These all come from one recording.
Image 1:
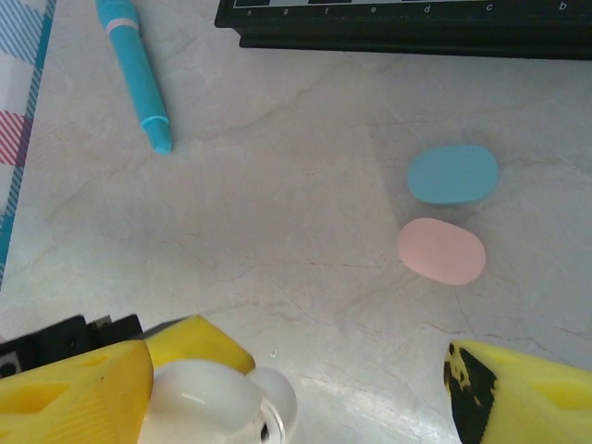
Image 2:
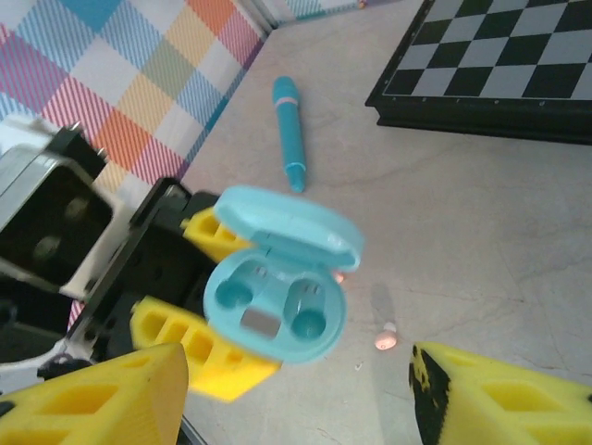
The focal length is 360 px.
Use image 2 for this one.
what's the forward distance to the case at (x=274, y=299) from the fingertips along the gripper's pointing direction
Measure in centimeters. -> 4.6
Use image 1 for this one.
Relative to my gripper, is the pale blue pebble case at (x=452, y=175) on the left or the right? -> right
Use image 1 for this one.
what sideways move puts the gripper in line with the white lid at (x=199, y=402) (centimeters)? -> 2.5 left
